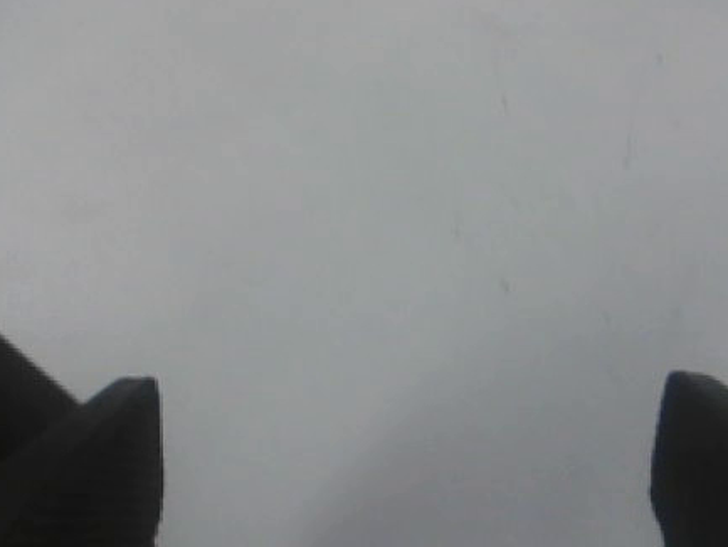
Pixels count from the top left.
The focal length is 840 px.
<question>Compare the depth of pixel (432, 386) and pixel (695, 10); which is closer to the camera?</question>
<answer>Looks like pixel (432, 386).</answer>
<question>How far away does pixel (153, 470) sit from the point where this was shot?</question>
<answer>The camera is 11.7 centimeters from pixel (153, 470).</answer>
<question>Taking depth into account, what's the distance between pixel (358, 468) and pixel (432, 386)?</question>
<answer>I get 4.1 centimeters.</answer>
